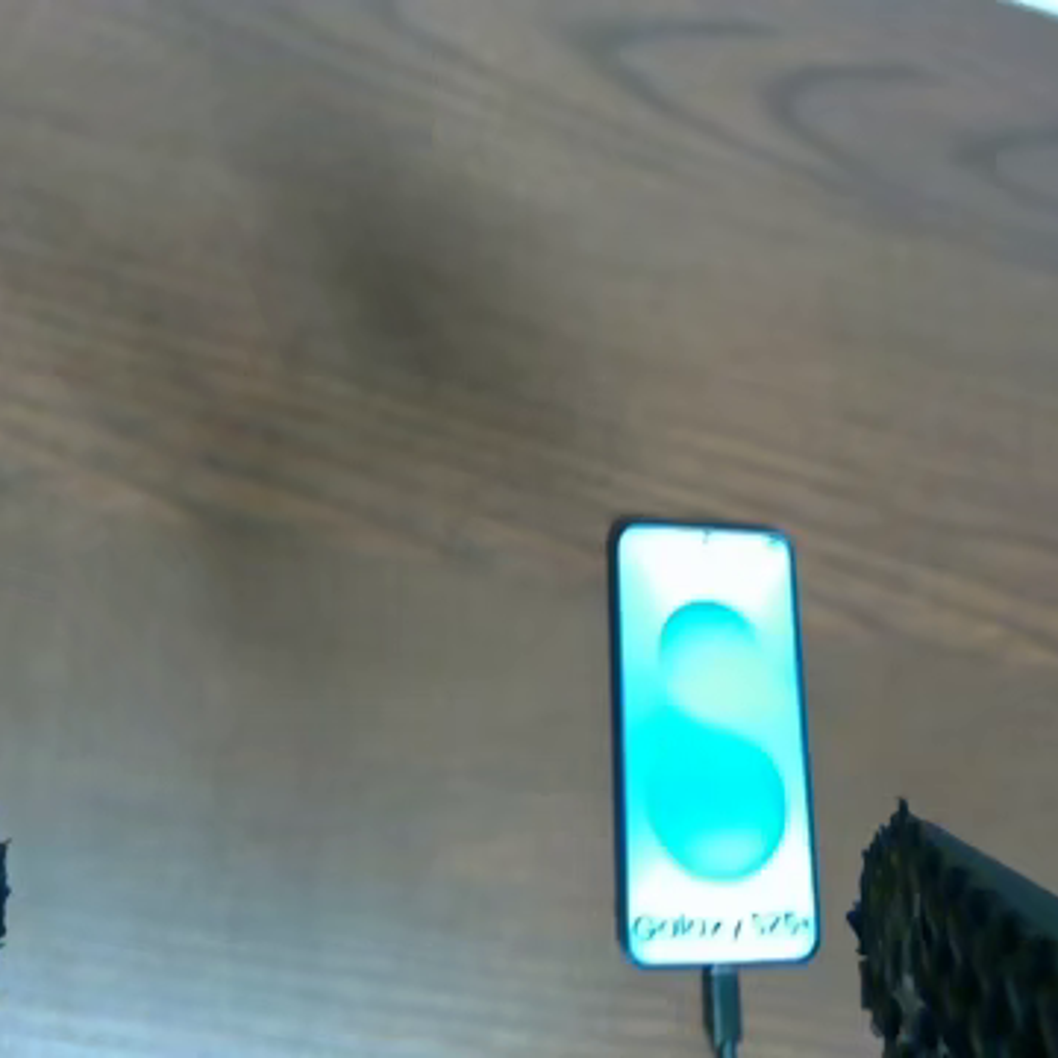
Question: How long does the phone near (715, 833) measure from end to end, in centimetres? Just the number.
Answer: 15.9

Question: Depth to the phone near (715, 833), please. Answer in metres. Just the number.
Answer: 0.343

